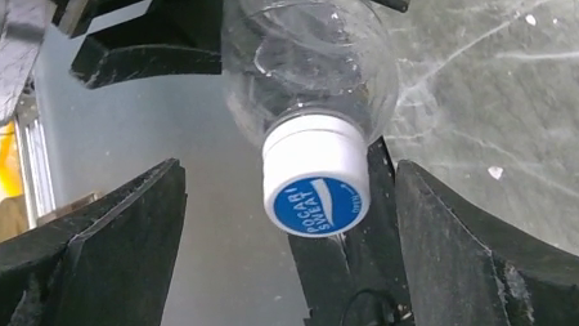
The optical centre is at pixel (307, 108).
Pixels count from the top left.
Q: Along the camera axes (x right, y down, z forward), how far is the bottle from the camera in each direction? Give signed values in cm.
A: (0.1, -1.3, 15.8)
